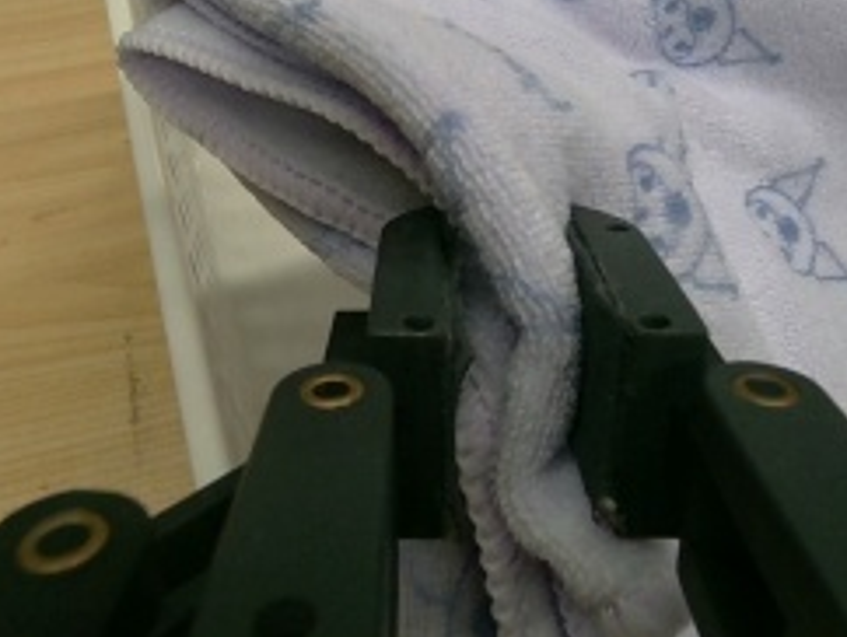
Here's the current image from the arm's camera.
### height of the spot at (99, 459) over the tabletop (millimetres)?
0 mm

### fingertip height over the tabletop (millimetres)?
110 mm

